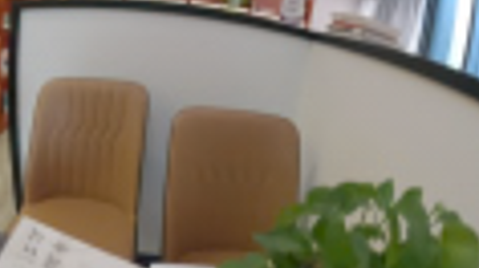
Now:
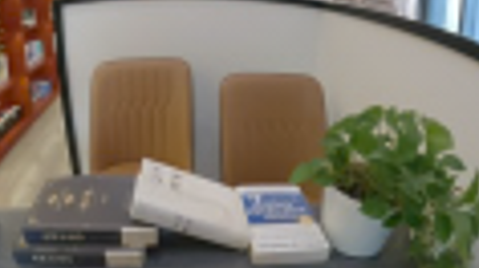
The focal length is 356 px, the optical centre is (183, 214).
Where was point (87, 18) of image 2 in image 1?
[47, 27]
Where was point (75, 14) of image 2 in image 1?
[34, 21]
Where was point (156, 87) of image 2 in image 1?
[106, 113]
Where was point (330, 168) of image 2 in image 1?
out of view
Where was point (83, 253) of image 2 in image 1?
out of view
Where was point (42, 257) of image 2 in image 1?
out of view
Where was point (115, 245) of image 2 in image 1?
out of view
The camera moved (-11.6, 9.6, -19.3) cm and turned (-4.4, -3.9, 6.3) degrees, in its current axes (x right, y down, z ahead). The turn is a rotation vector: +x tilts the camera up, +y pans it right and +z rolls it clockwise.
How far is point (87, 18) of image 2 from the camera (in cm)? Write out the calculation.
Match in image 1: (47, 27)
Lens distortion: too large to triangulate
Depth ~ 129.4 cm
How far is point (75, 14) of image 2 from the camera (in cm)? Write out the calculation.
Match in image 1: (34, 21)
Lens distortion: too large to triangulate
Depth ~ 127.8 cm
